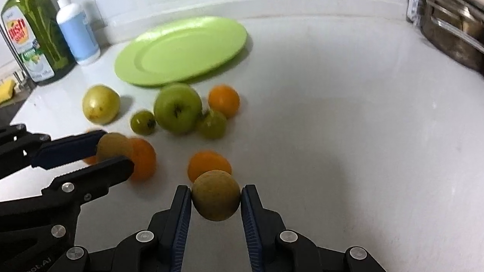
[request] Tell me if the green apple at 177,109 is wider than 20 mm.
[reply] yes
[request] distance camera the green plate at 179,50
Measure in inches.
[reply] 14.7 in.
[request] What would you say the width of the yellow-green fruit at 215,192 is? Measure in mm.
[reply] I'd put it at 25 mm.
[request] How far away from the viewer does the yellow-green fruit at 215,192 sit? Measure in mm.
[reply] 115 mm.
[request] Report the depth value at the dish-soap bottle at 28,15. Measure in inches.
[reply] 12.0 in, roughly.
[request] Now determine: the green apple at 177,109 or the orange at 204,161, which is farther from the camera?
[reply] the green apple
